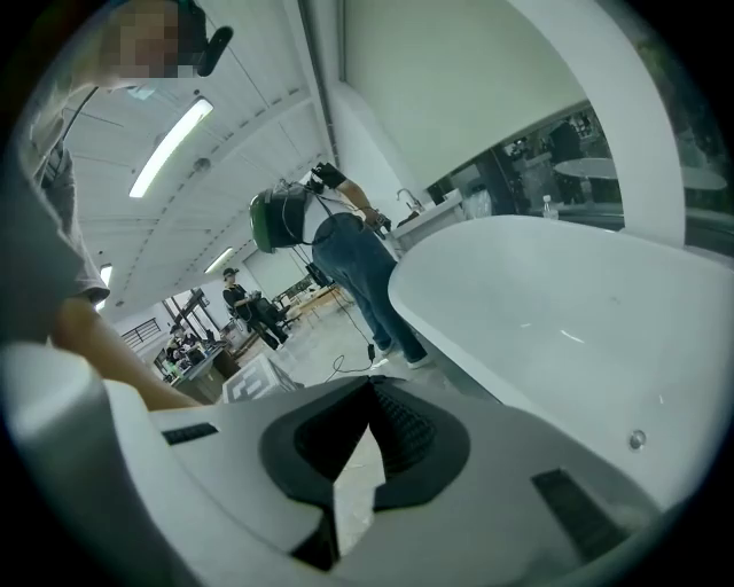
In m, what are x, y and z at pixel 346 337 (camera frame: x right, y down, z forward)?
(-0.250, 0.550, 2.028)

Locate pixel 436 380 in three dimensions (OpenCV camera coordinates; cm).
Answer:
(39.2, 50.6, 89.1)

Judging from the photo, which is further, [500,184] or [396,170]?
[396,170]

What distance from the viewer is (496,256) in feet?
2.249

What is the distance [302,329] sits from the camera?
11.133 feet

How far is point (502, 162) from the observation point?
0.782 m

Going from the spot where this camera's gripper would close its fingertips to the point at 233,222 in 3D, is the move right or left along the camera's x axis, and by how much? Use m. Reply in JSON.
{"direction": "left", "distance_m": 3.294}

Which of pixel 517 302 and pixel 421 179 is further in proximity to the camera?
pixel 421 179

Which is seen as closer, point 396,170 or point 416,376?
point 416,376

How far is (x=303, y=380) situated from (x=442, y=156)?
7.785ft

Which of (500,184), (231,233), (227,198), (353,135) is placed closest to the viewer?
(500,184)

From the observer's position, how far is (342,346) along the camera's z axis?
1874mm

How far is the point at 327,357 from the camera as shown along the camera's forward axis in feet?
6.057

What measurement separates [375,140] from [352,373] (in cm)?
219.6

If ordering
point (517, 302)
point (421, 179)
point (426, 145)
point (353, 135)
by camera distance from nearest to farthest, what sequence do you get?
point (517, 302) → point (426, 145) → point (421, 179) → point (353, 135)

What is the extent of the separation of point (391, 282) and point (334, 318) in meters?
2.369

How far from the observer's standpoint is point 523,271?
1.981 feet

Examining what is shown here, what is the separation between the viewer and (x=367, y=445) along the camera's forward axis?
0.748 metres

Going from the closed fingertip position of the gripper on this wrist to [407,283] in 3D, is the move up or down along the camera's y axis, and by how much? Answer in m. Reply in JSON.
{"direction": "up", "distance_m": 0.086}

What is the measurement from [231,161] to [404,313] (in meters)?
3.232

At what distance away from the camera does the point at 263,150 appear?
6.767ft

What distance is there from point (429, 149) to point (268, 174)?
10.583 feet

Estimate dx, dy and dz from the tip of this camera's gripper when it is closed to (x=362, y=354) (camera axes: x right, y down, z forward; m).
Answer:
(-0.037, 0.527, 1.429)

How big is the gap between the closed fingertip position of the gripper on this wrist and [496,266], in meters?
0.857

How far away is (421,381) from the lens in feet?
3.095

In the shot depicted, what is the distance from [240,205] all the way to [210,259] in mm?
1901

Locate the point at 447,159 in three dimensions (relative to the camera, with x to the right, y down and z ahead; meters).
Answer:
(0.562, -0.929, 0.979)
